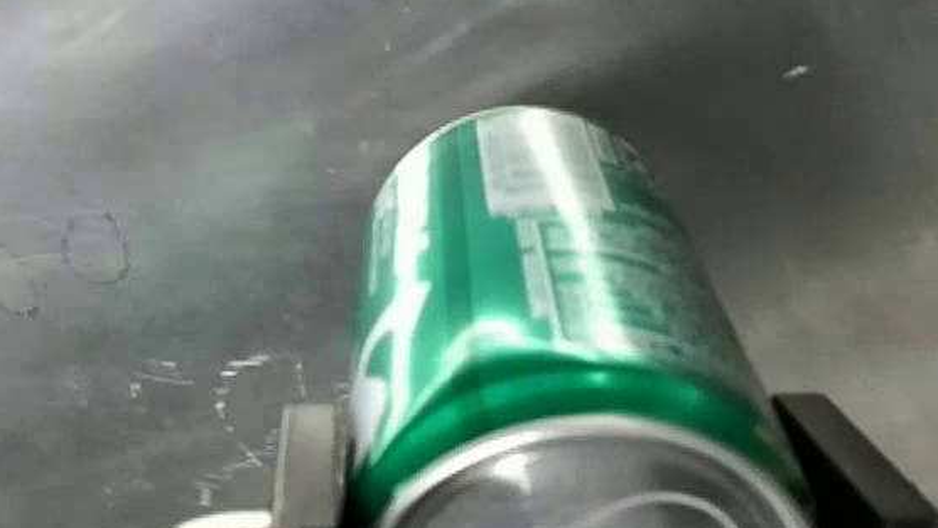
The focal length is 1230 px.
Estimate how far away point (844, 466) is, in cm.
14.1
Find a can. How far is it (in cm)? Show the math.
Pixel: (576, 484)
Edges: (351, 458), (768, 405)
Apparent span = sqrt((768 - 351)^2 + (458 - 405)^2) = 420 px
True span: about 4.8 cm
Depth = focal length * true span / apparent span = 1230 * 4.8 / 420 = 14.1 cm
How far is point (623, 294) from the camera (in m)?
0.149
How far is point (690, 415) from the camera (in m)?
0.133
